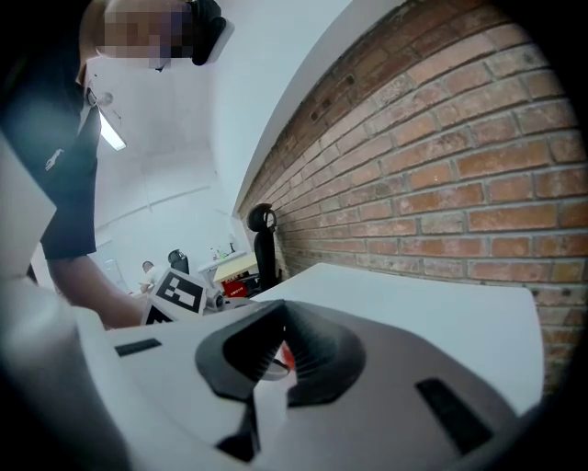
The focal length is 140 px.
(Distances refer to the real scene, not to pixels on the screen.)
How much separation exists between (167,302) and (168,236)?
2.497 meters

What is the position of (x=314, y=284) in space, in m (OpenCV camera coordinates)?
(0.092, 0.193, 0.515)

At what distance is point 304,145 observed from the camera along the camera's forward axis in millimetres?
517

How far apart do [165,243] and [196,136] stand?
1.905 metres

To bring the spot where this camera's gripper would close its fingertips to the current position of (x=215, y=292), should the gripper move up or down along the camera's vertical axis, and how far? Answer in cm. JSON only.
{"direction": "down", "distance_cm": 2.7}

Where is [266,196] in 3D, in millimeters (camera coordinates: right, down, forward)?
(-179, -287, 1010)

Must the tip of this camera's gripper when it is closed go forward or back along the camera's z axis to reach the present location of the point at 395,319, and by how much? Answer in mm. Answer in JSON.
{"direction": "forward", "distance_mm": 125}

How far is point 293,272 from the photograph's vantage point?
1048 mm

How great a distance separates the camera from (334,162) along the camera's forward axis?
435mm

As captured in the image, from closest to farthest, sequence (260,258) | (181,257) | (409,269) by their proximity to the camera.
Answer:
1. (409,269)
2. (260,258)
3. (181,257)

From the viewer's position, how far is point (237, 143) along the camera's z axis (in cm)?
80.4

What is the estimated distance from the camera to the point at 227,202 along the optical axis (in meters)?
2.105

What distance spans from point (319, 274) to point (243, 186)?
91.2 centimetres

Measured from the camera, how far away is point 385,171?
1.010 feet

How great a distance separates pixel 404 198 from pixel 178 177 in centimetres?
287.9

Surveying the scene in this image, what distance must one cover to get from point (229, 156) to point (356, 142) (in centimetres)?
114.7

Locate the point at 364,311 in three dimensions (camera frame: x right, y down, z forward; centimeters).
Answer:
(18.3, 19.1, 29.8)

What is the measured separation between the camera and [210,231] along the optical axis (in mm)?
2129

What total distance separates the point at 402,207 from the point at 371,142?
194 mm

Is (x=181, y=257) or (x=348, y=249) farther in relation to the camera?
(x=181, y=257)

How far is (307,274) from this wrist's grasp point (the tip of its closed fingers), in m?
0.537

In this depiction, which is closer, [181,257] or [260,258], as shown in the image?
[260,258]

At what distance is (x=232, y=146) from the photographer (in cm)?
92.0

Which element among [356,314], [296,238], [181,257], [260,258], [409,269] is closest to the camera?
[356,314]

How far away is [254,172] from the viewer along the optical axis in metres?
0.899

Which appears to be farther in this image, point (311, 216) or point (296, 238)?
point (296, 238)

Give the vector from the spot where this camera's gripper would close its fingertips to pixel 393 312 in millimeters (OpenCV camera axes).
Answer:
(243, 125, 146)
